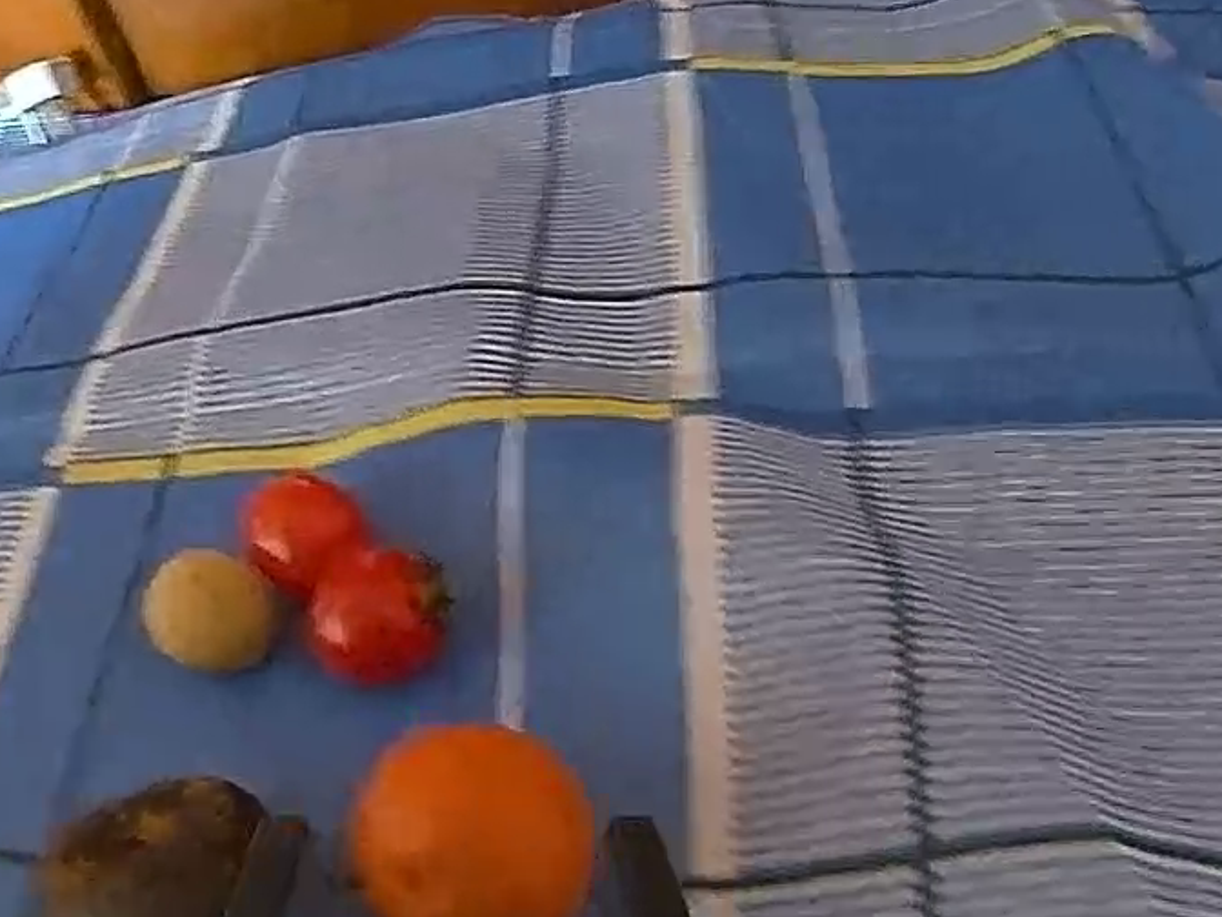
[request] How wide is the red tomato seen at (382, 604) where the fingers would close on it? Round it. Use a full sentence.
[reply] The width across the red tomato seen at (382, 604) works out to 3 cm.
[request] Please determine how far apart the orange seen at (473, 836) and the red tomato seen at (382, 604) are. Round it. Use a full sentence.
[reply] Measured point to point, the orange seen at (473, 836) and the red tomato seen at (382, 604) are 6 cm apart.
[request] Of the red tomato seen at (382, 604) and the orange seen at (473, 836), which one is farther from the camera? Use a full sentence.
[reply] As for the orange seen at (473, 836) and the red tomato seen at (382, 604), the farther away is the red tomato.
